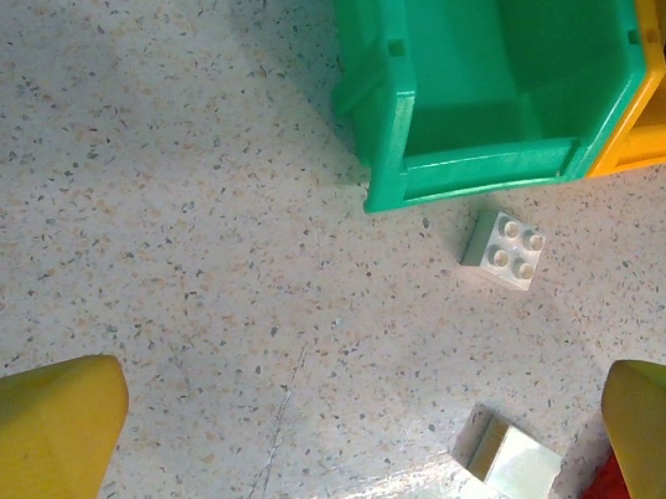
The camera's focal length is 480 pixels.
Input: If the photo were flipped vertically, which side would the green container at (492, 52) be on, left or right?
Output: right
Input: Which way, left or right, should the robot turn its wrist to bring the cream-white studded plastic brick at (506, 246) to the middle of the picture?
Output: right
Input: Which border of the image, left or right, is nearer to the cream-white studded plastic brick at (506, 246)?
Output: right
